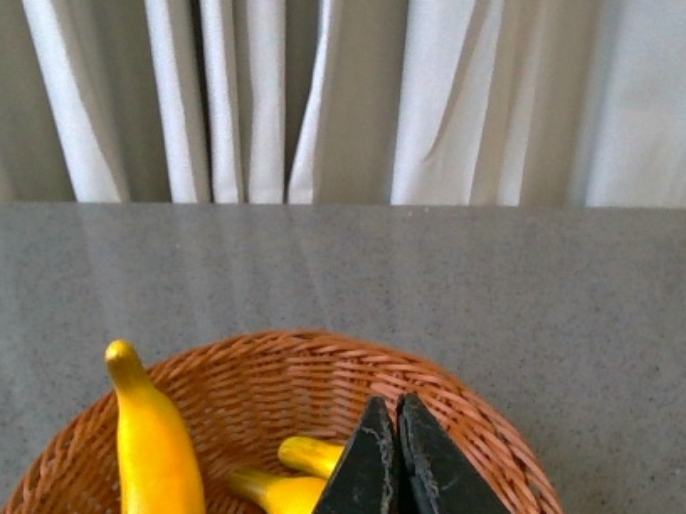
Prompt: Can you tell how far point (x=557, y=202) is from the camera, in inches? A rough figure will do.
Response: It's about 26 inches away.

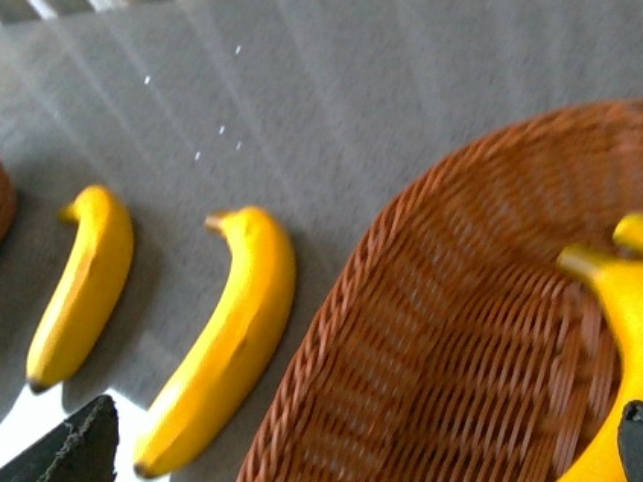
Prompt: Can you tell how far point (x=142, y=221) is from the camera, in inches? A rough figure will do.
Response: It's about 20 inches away.

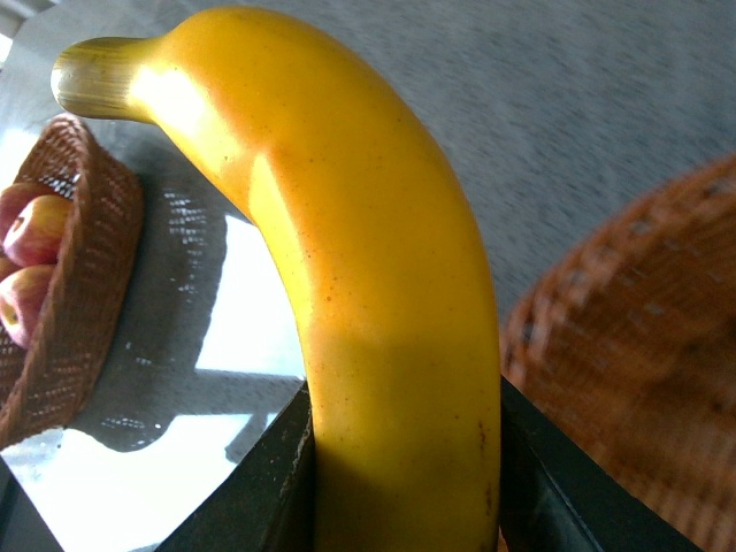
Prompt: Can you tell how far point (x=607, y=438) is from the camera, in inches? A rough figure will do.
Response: It's about 7 inches away.

